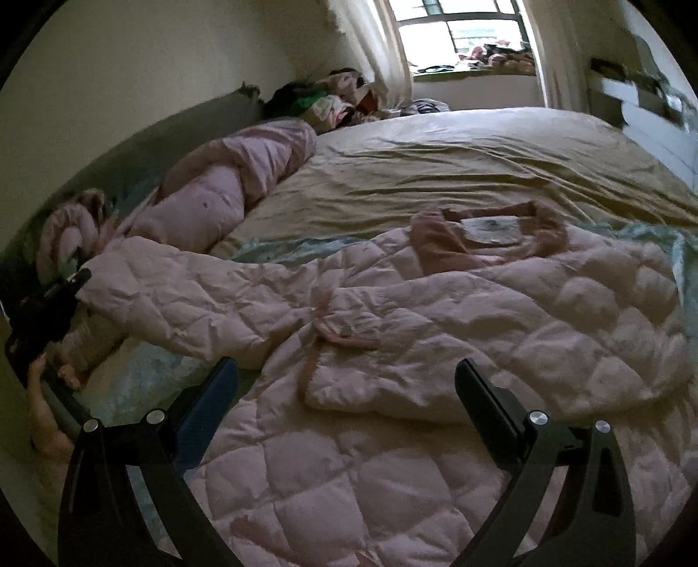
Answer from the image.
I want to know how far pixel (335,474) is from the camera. 18.1 centimeters
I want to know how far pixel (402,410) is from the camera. 20.7 centimeters
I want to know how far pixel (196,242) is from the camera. 67.7 centimeters
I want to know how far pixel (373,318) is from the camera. 28.0 centimeters
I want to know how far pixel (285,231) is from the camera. 63.4 centimeters
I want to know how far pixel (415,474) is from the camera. 16.7 centimeters
